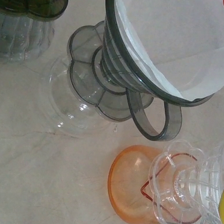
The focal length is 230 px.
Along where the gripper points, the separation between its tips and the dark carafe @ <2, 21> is 6.0 in.
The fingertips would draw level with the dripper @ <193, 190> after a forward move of 3.2 in.
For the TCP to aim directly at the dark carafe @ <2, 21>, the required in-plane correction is 3.6 in left and 2.3 in up.
